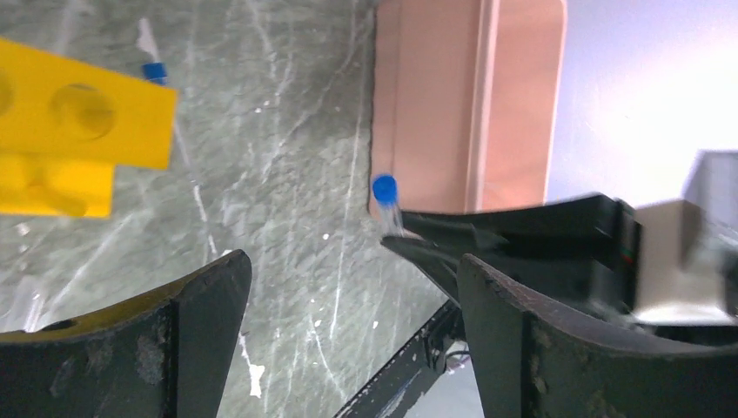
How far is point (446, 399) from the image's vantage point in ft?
2.224

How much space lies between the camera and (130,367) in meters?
0.073

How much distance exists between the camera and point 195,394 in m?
0.101

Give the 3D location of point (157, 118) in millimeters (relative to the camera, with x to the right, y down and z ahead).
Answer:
(-96, -42, 170)

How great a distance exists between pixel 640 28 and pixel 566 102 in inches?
5.88

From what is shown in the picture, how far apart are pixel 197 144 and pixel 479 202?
233 millimetres

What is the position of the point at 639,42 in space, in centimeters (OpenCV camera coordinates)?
(43.0, -26.8, 58.8)

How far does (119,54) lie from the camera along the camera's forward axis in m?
0.232

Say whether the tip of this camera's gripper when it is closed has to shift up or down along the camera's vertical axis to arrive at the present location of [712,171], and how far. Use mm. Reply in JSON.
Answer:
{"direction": "up", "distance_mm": 33}

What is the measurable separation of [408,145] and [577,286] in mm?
234

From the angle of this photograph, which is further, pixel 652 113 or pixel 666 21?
pixel 652 113

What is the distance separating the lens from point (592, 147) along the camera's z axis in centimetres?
68.3

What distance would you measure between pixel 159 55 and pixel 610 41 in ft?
2.207

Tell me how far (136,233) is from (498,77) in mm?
451

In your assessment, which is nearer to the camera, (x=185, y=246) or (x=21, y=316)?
(x=21, y=316)

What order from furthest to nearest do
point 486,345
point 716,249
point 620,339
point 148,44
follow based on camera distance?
point 148,44 > point 716,249 > point 486,345 > point 620,339

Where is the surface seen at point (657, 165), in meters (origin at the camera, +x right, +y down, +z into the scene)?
(0.490, -0.078, 0.628)

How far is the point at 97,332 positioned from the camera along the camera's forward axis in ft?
0.223

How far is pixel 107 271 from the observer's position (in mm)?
244

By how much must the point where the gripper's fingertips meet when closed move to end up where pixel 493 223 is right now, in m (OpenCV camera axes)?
(0.078, -0.011, 0.066)

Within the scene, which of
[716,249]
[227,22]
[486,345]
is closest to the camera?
[486,345]

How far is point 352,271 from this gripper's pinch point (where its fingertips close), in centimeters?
29.1

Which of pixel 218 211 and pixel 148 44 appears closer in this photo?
pixel 148 44

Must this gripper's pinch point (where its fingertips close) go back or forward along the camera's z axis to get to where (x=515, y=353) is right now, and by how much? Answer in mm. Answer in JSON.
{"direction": "back", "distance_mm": 61}

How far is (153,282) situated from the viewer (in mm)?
268

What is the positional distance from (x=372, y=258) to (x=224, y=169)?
223mm

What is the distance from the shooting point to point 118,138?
16.1 centimetres
